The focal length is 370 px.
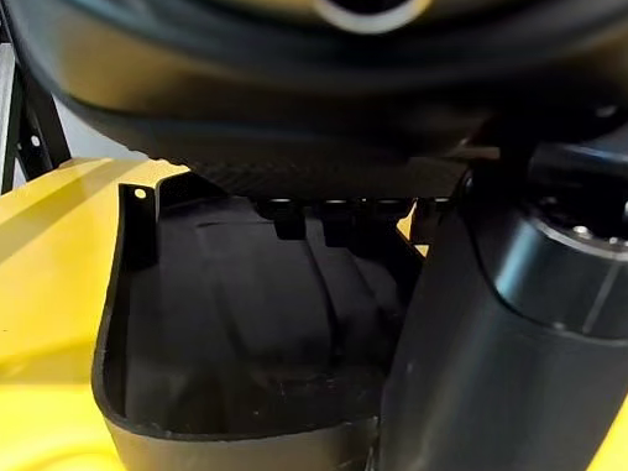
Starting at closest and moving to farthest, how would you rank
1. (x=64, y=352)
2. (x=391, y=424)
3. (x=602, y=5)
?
1. (x=602, y=5)
2. (x=391, y=424)
3. (x=64, y=352)

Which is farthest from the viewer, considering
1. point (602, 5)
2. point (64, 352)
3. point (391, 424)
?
point (64, 352)

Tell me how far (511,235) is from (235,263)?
0.617ft

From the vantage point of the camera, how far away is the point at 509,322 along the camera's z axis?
5.5 cm

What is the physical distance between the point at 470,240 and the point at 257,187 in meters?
0.051

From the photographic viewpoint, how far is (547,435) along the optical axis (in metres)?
0.057

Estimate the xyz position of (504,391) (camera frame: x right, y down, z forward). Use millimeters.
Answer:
(32, 26, 57)

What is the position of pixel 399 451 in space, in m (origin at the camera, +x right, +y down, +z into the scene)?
(0.018, 0.046, 0.075)

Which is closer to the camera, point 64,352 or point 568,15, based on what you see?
point 568,15

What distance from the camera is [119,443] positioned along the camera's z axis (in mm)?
120

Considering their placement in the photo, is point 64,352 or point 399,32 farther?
point 64,352

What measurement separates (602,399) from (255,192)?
0.268 feet

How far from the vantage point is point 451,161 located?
6.7cm

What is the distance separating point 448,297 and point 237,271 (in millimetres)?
169

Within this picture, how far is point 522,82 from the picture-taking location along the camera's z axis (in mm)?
46

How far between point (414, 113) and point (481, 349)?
0.039 metres

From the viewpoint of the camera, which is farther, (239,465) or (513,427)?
(239,465)

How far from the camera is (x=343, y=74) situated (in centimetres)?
4.8

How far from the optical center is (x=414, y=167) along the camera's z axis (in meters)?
0.072

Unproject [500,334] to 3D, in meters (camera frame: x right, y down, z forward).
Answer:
(0.030, 0.016, 0.056)

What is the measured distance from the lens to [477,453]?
6.3 cm

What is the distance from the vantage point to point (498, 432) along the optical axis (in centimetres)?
6.0

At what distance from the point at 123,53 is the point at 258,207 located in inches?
2.52
